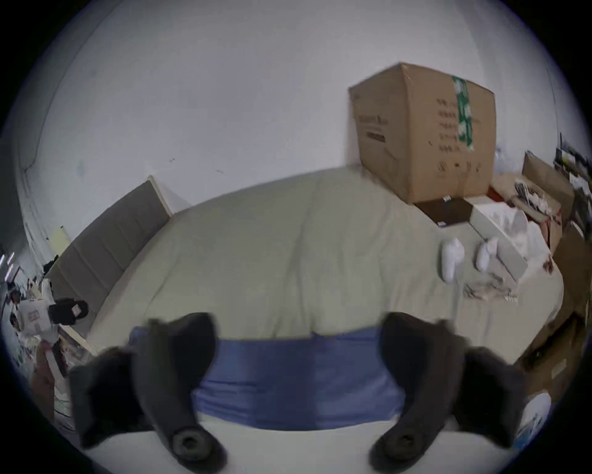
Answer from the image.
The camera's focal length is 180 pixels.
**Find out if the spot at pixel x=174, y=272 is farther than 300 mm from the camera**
yes

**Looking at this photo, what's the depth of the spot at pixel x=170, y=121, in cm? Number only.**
80.6

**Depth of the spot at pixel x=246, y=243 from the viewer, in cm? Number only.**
59.3

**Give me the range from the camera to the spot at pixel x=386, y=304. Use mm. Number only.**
308

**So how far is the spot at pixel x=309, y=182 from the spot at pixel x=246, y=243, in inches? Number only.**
20.3

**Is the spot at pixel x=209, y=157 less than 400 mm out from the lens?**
no

